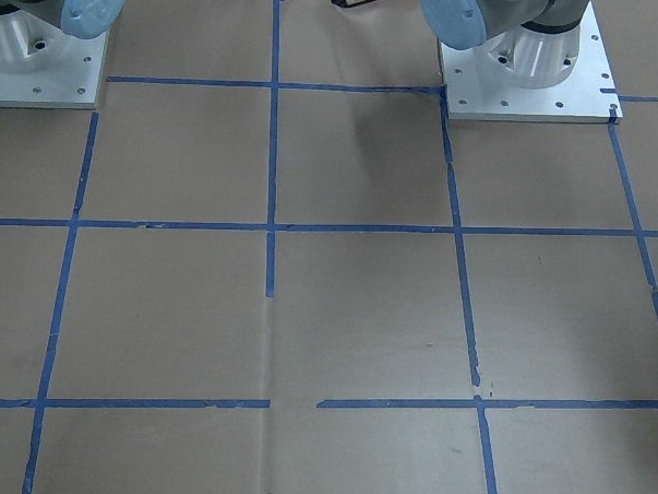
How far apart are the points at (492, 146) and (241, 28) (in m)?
0.419
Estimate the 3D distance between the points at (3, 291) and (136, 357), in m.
0.186
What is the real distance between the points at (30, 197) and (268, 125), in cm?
32.8
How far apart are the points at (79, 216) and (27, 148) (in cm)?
13.9
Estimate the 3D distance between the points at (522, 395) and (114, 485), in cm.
46.1
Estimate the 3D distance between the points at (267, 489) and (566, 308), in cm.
42.2
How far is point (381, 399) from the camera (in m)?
0.862
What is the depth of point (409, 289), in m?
0.936
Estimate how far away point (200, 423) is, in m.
0.837
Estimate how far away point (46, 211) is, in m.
0.965
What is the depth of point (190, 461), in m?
0.814
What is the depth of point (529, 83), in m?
1.089
